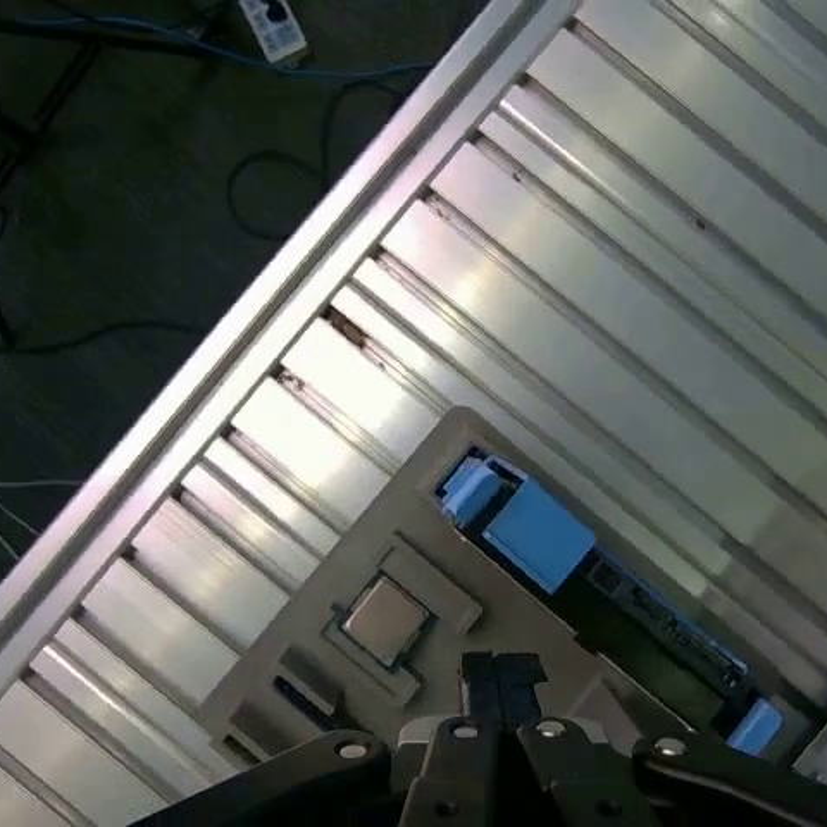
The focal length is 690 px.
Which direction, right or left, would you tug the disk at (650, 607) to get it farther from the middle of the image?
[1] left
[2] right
[2]
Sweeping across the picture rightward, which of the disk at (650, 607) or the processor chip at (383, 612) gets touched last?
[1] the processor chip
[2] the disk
[2]
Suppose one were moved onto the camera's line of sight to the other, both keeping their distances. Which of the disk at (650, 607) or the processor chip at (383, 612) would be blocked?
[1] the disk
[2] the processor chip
[2]
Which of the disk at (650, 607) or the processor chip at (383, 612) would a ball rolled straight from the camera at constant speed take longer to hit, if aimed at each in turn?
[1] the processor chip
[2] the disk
[1]
